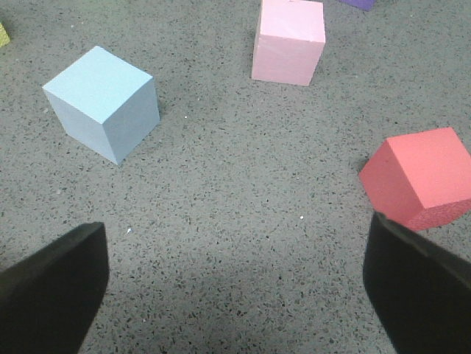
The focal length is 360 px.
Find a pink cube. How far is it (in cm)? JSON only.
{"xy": [416, 180], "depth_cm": 26.6}
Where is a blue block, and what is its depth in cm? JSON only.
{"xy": [101, 99], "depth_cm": 27.8}
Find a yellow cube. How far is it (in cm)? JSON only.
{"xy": [4, 37], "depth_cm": 37.4}
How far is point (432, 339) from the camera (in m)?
0.074
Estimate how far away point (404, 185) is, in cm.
27.2
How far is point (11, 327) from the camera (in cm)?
6.3
